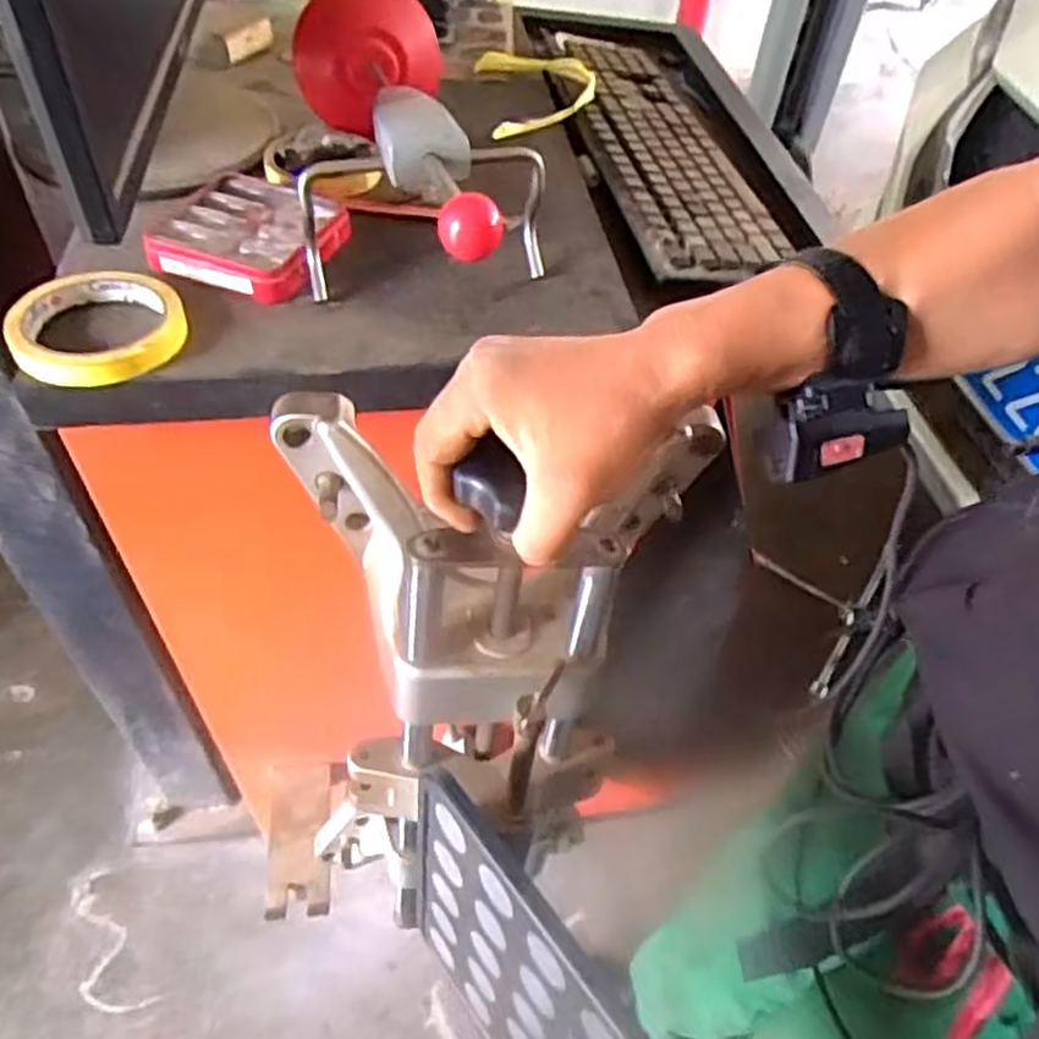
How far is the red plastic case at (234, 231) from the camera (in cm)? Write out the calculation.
Edge pixels: (143, 247), (350, 223)
Real size ≈ 14.5 cm
Size in pixels = √((350 - 143)² + (247 - 223)²) = 208 px
Focal length ≈ 810 px
Depth = focal length · real size / size in pixels = 810 · 14.5 / 208 = 56.5 cm
